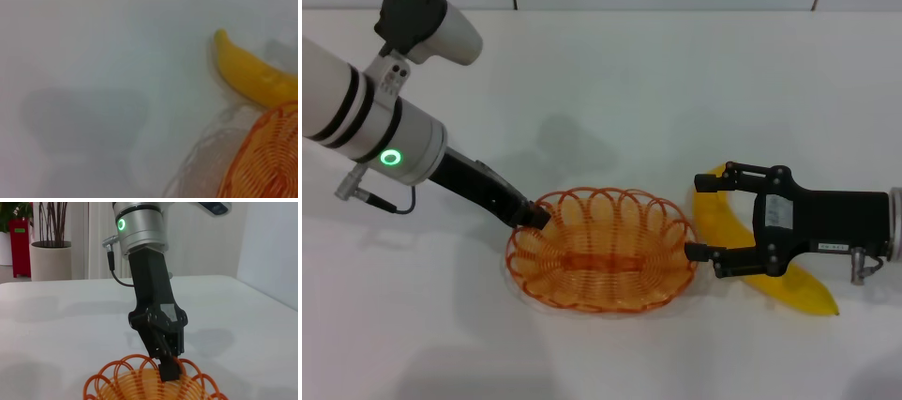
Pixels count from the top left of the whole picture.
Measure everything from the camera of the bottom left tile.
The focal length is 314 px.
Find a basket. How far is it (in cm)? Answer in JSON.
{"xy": [136, 384], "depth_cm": 34.8}
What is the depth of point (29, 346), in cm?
46.5
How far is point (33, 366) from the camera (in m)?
0.415
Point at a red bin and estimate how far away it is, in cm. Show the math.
Position in the image: (21, 246)
Edge pixels: (18, 218), (20, 275)
Span in pixels = sqrt((20 - 18)**2 + (275 - 218)**2) = 57 px
Physical span ~ 53.1 cm
Distance from the camera = focal length * physical span / span in pixels = 314 * 53.1 / 57 = 292.5 cm
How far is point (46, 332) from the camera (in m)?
0.511
